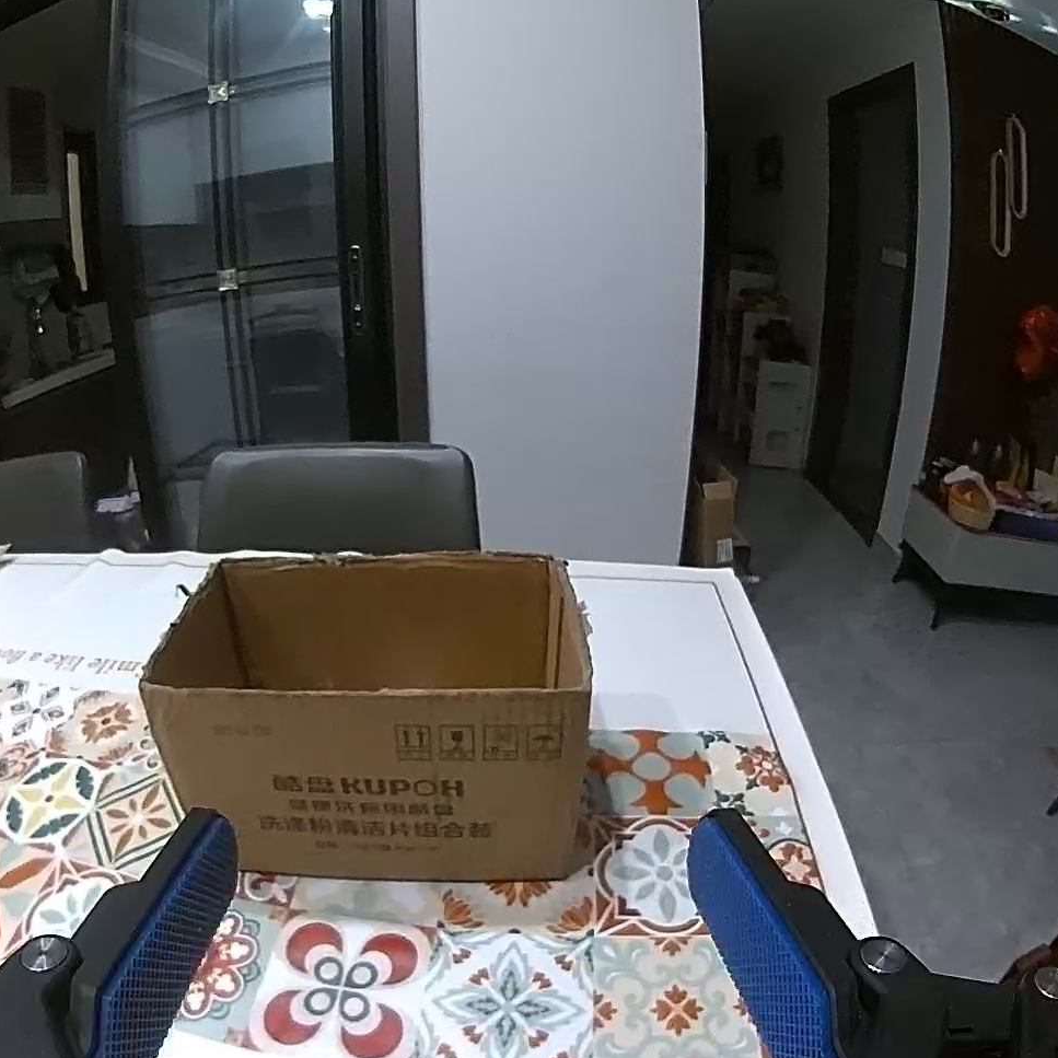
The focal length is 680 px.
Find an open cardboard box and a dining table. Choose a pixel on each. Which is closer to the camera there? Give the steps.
Open cardboard box: at (367, 736), depth ≈ 32.1 cm
Dining table: at (684, 627), depth ≈ 63.3 cm
Comparison: 32.1 < 63.3
Answer: open cardboard box
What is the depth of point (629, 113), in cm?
104.0
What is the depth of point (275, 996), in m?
0.320
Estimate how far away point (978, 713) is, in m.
1.526
